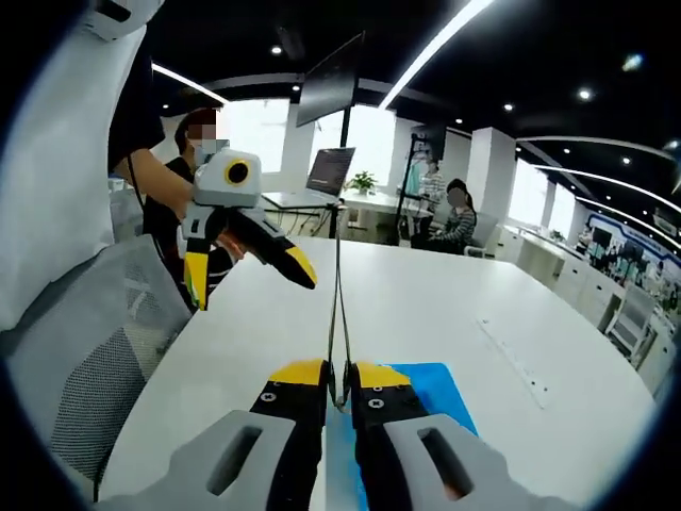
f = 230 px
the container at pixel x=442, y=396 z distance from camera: 0.216 m.
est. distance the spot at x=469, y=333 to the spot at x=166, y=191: 0.572 m.
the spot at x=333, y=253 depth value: 0.701 m.
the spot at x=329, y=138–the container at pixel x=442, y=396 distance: 4.585 m.
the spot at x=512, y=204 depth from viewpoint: 3.843 m.
